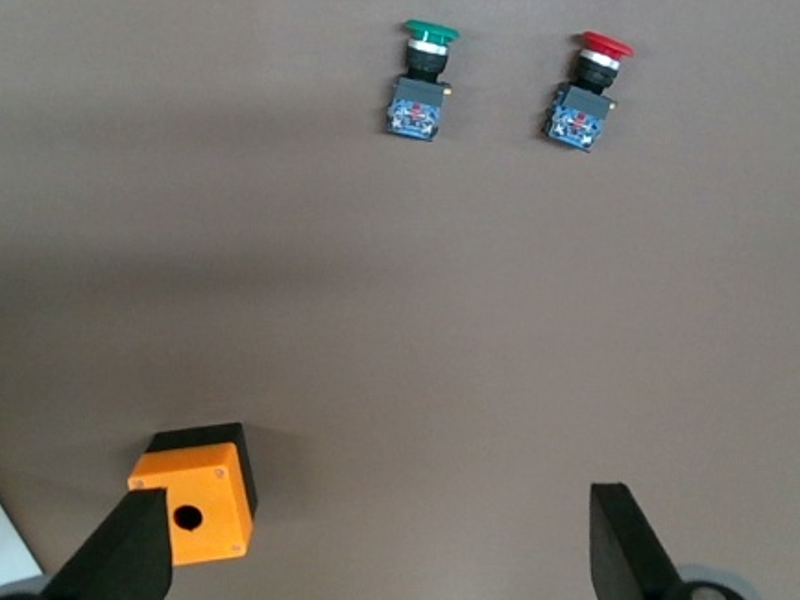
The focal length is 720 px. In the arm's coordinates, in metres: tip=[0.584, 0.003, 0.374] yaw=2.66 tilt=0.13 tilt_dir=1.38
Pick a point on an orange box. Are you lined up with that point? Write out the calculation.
Orange box: pixel (194, 464)
Where the gripper would land: (388, 198)
Offset right in the image ≈ -0.143 m
Offset up in the image ≈ -0.181 m
Image right, in the arm's axes = (cos(yaw), sin(yaw)) = (cos(2.66), sin(2.66)) = (-0.886, 0.463)
Image up, in the arm's axes = (-sin(yaw), cos(yaw)) = (-0.463, -0.886)
Move = offset right * image right + offset up * image up = -0.143 * (-0.886, 0.463) + (-0.181) * (-0.463, -0.886) = (0.211, 0.094) m
Goal = tip + move = (0.584, 0.003) + (0.211, 0.094) = (0.795, 0.097) m
Length of the move = sqrt(0.211^2 + 0.094^2) = 0.231 m
Lined up (within 0.02 m)? 0.231 >= 0.02, so no
